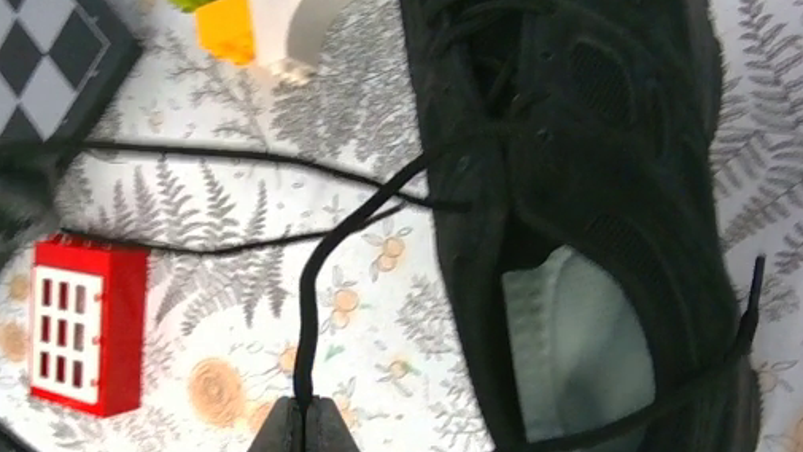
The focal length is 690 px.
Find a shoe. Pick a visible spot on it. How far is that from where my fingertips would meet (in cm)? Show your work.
Where the fingertips would meet: pixel (306, 409), depth ~ 14.9 cm
Shoe: pixel (563, 50), depth ~ 20.9 cm
Ahead = object depth - fingertip depth = 20.9 - 14.9 = 6.0 cm
Right of the fingertips ~ 7.8 cm
Down from the fingertips ~ -10.2 cm
Straight-line distance = sqrt(ahead**2 + right**2 + down**2) = sqrt(6.0**2 + 7.8**2 + (-10.2)**2) = 14.2 cm
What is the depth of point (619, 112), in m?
0.20
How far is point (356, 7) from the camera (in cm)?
32.6
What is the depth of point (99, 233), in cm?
42.5
